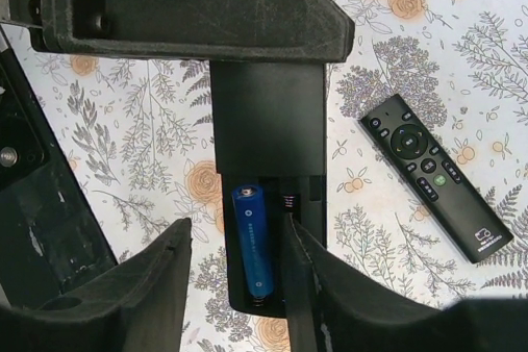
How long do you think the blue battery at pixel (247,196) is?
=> 4.1 centimeters.
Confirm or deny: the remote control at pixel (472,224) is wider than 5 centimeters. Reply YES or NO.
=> NO.
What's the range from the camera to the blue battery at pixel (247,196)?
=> 13.5 centimeters.
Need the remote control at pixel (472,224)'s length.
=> 14.9 centimeters.
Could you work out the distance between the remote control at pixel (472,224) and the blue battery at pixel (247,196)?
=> 27.2 centimeters.
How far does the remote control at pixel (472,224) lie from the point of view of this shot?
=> 33.0 centimeters.
